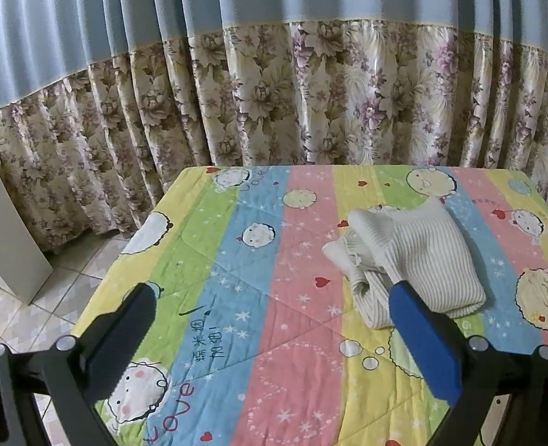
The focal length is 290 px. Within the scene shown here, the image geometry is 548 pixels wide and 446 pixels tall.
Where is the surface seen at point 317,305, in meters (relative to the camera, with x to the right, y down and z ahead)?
(0.065, 0.124, 0.412)

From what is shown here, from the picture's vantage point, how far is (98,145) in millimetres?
1086

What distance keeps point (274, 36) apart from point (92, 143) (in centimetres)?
91.7

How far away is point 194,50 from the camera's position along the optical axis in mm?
757

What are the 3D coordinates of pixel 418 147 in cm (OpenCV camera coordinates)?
(49.7, -25.1, 86.4)

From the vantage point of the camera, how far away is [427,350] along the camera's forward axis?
0.08m

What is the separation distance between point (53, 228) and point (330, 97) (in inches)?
63.33

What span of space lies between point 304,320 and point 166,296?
0.23m

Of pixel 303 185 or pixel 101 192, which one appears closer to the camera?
pixel 303 185

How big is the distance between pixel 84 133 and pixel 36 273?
2.781ft

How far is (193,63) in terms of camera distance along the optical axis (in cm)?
78.4

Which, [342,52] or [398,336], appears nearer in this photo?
[398,336]

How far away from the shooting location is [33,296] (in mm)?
1140

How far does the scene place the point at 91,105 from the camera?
97.6 centimetres

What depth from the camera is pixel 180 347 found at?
36.8cm

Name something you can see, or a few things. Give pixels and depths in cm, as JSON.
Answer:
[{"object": "quilt", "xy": [224, 312], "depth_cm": 41.5}, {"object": "garment", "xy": [418, 261], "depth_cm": 36.6}]

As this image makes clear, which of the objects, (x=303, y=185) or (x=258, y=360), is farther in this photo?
(x=303, y=185)

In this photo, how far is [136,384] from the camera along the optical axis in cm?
31.5
